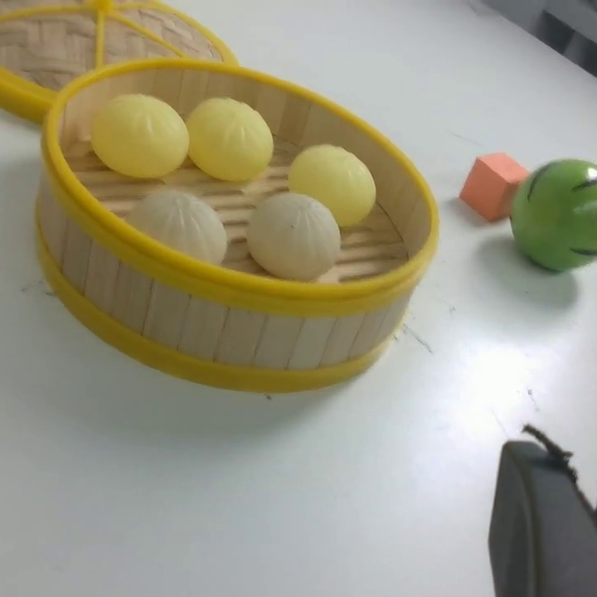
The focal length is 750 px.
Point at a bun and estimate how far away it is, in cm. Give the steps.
Position in the image: (230, 140)
Opposite edges: (226, 97), (234, 182)
Size in pixels = sqrt((234 - 226)^2 + (182 - 97)^2) = 85 px
Actual size: about 5.3 cm
Distance from the camera = focal length * actual size / size in pixels = 750 * 5.3 / 85 = 46.8 cm
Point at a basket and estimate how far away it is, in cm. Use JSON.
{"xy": [217, 332], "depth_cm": 35.4}
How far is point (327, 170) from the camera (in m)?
0.446
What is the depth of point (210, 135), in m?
0.446
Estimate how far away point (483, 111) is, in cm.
76.2
